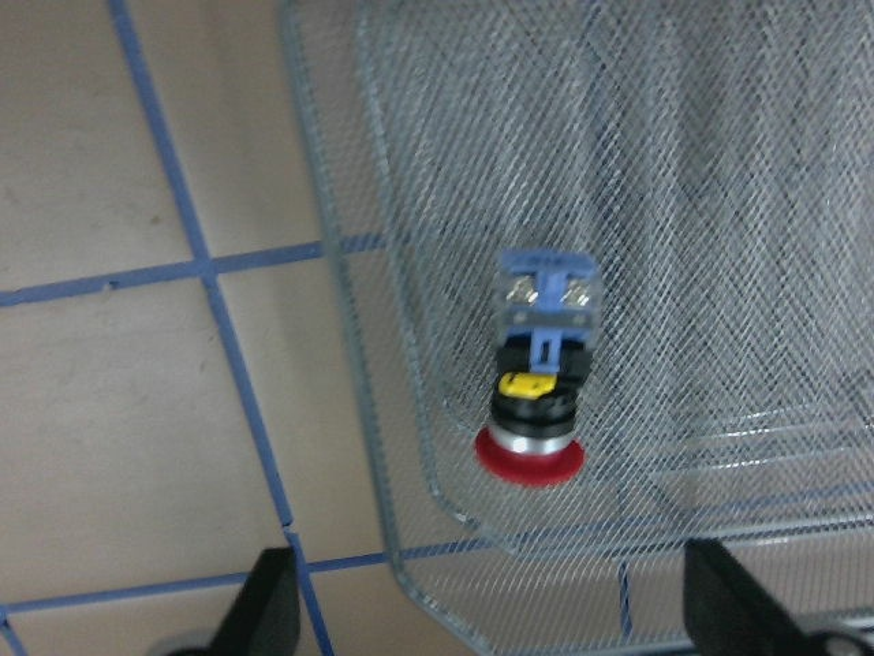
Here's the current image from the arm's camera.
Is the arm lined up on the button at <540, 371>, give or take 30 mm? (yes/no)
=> no
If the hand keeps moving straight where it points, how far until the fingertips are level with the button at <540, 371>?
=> Still 13.4 cm.
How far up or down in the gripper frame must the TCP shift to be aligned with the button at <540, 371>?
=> It's 2.3 cm up in the gripper's frame.
